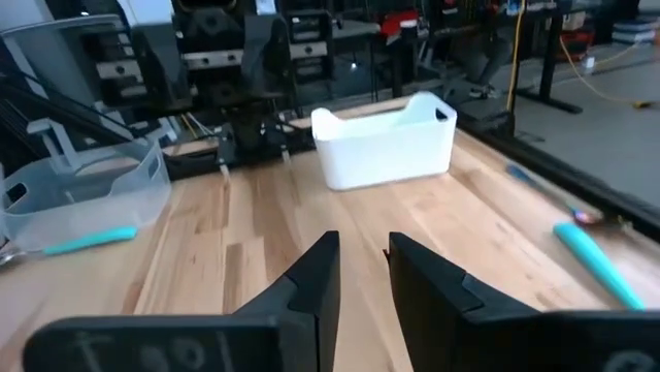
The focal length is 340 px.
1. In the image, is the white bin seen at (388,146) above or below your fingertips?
Above.
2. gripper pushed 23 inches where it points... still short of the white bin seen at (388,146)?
No.
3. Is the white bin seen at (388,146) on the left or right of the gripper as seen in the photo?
right
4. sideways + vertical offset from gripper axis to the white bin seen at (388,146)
2.2 inches to the right, then 2.0 inches down.
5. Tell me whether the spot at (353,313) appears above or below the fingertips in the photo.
Below.
